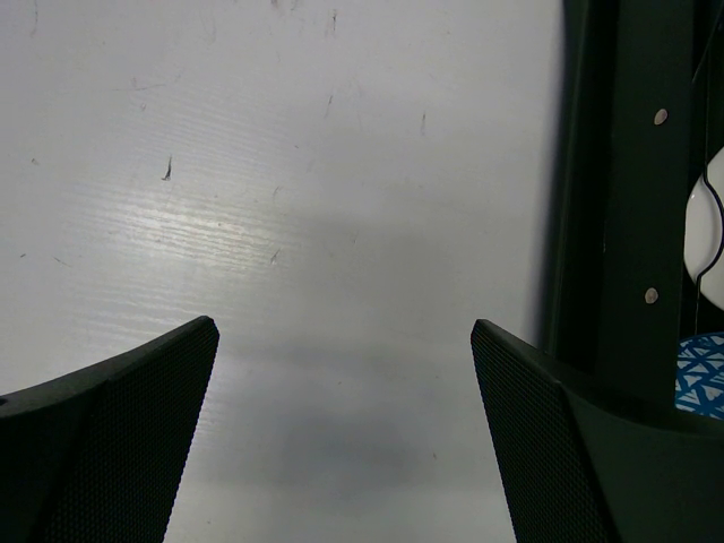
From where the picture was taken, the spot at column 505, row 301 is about 303 millimeters away.
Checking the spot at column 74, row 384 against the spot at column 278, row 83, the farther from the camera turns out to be the spot at column 278, row 83.
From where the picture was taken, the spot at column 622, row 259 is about 241 millimeters away.
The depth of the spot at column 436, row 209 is 296 millimeters.
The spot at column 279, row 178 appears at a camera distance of 274 millimeters.
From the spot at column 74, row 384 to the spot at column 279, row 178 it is 203 millimeters.
